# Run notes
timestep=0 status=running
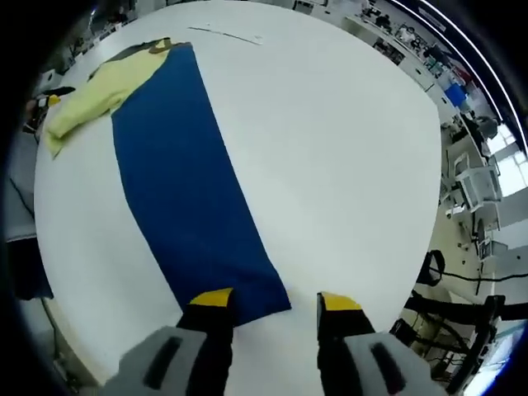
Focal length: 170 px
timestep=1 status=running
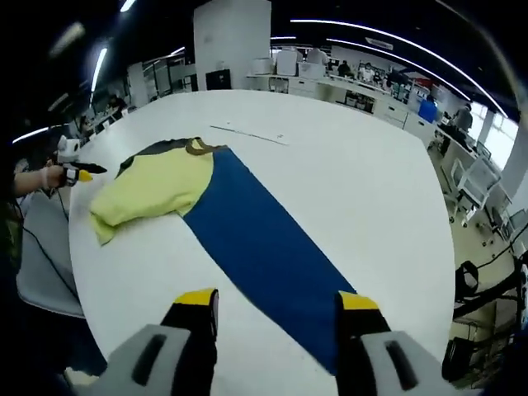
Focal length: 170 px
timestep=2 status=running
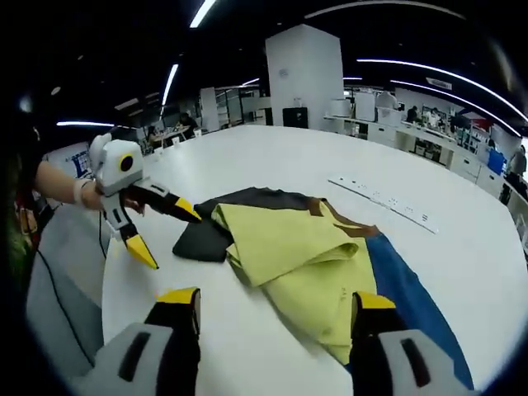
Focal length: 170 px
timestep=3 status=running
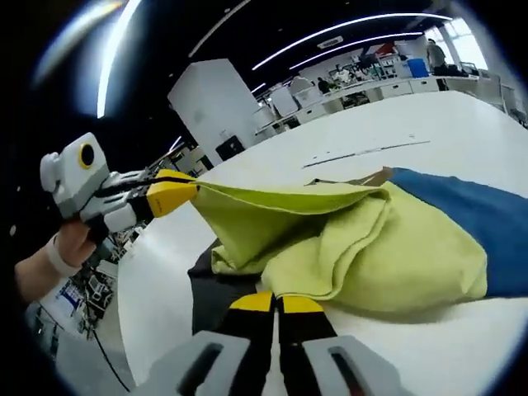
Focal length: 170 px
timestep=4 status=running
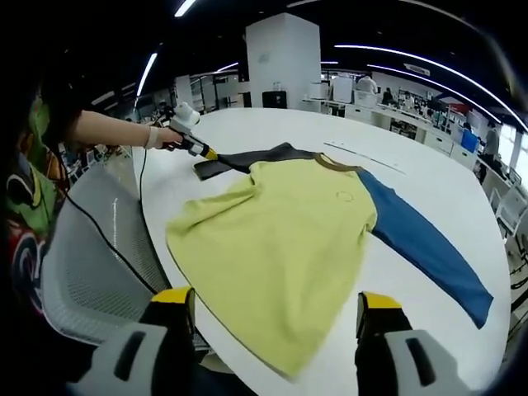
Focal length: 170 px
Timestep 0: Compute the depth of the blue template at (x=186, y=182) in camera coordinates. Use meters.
0.138 m
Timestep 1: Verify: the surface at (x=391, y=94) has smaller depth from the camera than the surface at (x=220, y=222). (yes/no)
No
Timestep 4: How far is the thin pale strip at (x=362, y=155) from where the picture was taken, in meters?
0.475 m
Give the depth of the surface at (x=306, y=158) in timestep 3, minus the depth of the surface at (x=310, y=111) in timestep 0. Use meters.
0.240 m
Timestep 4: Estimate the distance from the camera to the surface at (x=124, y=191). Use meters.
0.331 m
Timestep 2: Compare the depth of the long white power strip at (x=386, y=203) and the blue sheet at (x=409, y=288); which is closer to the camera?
The blue sheet
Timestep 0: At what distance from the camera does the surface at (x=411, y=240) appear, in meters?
0.175 m
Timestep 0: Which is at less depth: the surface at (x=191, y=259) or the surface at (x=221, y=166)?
The surface at (x=191, y=259)
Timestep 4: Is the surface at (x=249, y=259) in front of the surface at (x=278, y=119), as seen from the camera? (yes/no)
Yes
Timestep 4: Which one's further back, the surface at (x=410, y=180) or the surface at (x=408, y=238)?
The surface at (x=410, y=180)
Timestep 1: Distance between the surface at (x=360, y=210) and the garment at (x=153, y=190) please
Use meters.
0.381 m
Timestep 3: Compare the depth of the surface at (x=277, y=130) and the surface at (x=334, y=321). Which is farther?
The surface at (x=277, y=130)
